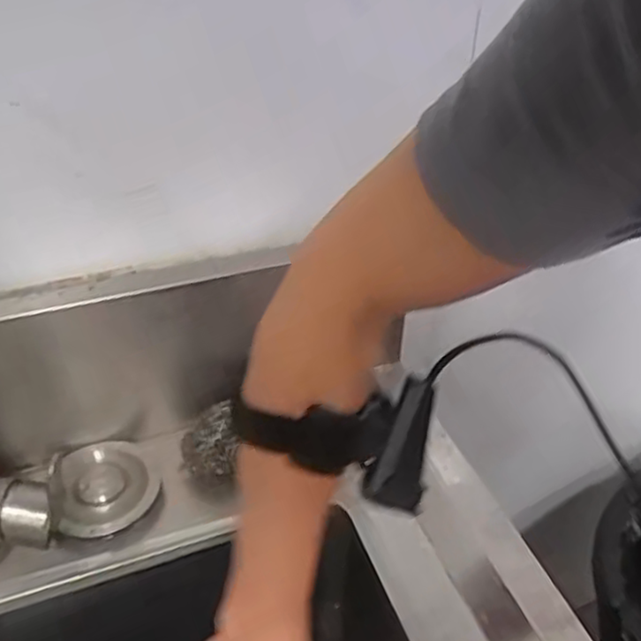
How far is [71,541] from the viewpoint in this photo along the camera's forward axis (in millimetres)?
504

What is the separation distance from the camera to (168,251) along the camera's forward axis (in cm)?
52.1

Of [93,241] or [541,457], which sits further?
[541,457]

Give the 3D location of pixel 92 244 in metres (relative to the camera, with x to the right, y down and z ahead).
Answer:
(-0.161, -0.054, 0.495)

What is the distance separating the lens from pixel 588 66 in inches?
8.18

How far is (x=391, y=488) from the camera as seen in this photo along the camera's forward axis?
387mm

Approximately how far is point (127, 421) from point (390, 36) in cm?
36.3

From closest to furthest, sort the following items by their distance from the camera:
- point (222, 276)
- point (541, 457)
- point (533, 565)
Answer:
1. point (533, 565)
2. point (222, 276)
3. point (541, 457)

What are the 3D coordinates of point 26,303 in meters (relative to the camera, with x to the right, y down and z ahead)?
(-0.200, -0.012, 0.480)

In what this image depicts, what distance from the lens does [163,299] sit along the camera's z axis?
1.666 ft

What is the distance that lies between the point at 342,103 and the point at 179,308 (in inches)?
7.57

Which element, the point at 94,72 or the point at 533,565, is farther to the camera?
the point at 533,565

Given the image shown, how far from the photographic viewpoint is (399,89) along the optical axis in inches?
20.75

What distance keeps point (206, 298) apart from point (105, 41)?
0.706 ft

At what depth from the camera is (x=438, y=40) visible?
519mm

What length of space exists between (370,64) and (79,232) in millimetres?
238

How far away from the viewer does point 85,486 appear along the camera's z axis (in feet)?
1.733

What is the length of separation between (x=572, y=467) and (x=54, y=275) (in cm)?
79.6

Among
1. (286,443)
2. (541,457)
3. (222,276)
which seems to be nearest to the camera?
(286,443)

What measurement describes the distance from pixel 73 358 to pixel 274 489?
0.700 feet

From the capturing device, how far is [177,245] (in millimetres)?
520

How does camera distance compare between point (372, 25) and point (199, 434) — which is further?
point (199, 434)

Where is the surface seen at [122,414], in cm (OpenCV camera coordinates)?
(-16.0, 7.6, 57.0)
